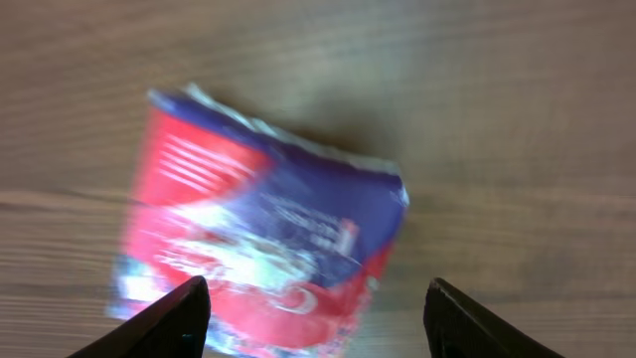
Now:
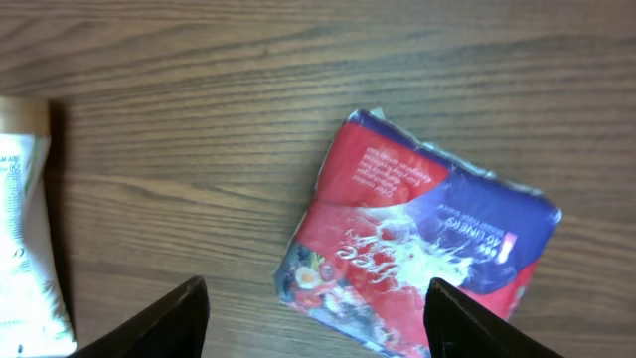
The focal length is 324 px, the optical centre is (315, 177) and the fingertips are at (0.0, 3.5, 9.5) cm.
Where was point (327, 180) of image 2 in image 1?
[141, 179]
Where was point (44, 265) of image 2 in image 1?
out of view
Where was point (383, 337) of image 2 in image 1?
[229, 341]
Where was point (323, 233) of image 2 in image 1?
[139, 238]
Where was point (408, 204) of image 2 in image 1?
[224, 198]
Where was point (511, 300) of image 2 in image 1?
[357, 292]
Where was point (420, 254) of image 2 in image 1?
[250, 251]
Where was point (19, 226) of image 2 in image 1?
out of view
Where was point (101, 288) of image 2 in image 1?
out of view
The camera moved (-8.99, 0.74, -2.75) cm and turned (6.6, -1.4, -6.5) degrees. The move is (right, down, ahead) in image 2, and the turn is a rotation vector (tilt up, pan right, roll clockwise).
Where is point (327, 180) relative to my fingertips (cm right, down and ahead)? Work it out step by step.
Same point in image 1: (141, 179)
Lens distortion: small
Corrected for the turn = (141, 179) rotated by (-6.6, 1.4, 6.5) degrees = (149, 197)
Shift in x = 149 - 327 = -178 px
Pixels from centre = 149 - 315 = -166 px
Depth = (focal length * move right - pixels from centre * move ahead) / shift = (324 * (-8.99) - (-166) * (-2.75)) / (-178) = (-2912.76 - 456.5) / (-178) = -3369.26 / (-178) = 18.9 cm
Right of the camera = (x - centre x) * depth / focal length = (327 - 315) * 18.9 / 324 = 0.7 cm
Down from the camera = (y - centre y) * depth / focal length = (180 - 177) * 18.9 / 324 = 0.2 cm
From the fingertips = (right, down, depth) - fingertips = (0.7, 0.2, 18.9) - (0.0, 3.5, 9.5) = (0.7, -3.3, 9.4) cm
If I closed now, would that point be between the fingertips? no
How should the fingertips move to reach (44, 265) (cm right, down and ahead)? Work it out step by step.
Same point in image 1: out of view, so can't triangulate
Depth ~ 24.2 cm
Right of the camera ~ -20.5 cm
Down from the camera ~ 6.6 cm
From the fingertips = (right, down, depth) - fingertips = (-20.5, 6.6, 24.2) - (0.0, 3.5, 9.5) = (-20.5, 3.1, 14.7) cm
If I closed now, would that point be between the fingertips? no
